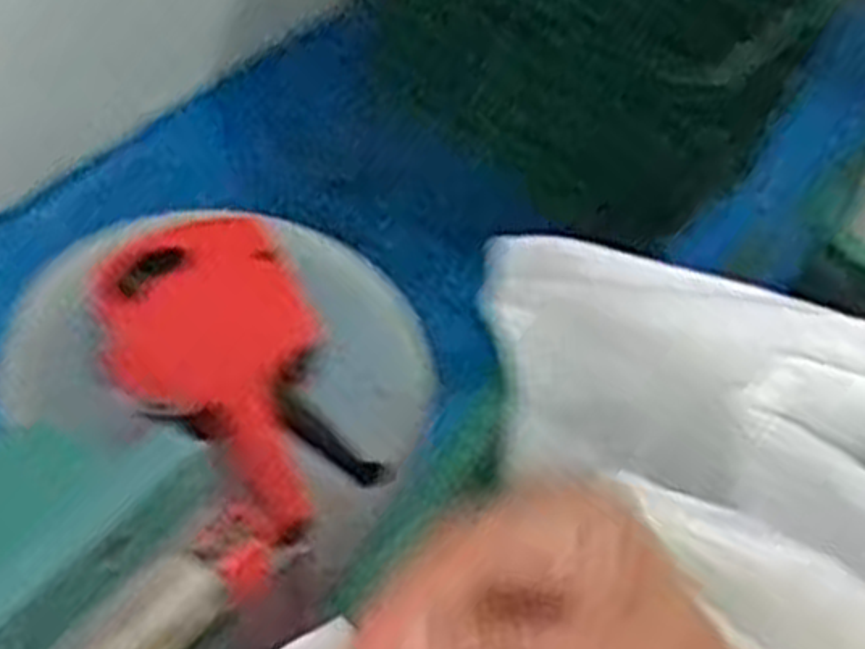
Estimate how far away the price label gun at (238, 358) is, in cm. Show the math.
Endpoints: (124, 244), (309, 524)
Actual size ≈ 19.8 cm
Size in the image = √((309 − 124)² + (524 − 244)²) = 336 px
Focal length ≈ 1260 px
Distance from the camera = focal length × actual size / size in the image = 1260 × 19.8 / 336 = 74.2 cm
